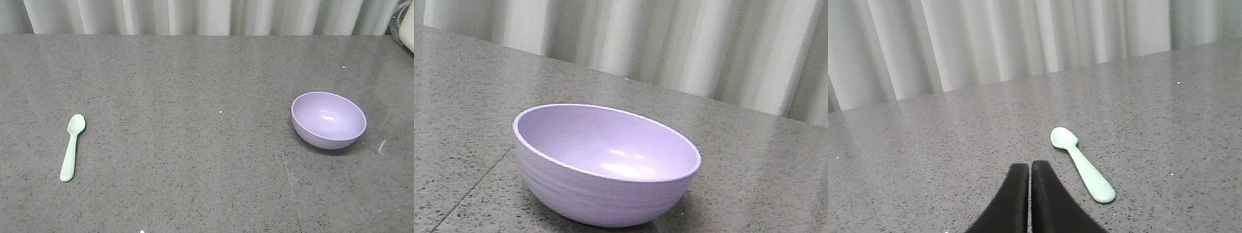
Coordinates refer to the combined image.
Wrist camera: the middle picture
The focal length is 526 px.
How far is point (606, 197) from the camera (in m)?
0.33
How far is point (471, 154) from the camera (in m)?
0.44
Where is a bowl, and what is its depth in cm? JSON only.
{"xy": [608, 162], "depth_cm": 43.9}
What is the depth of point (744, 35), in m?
0.81
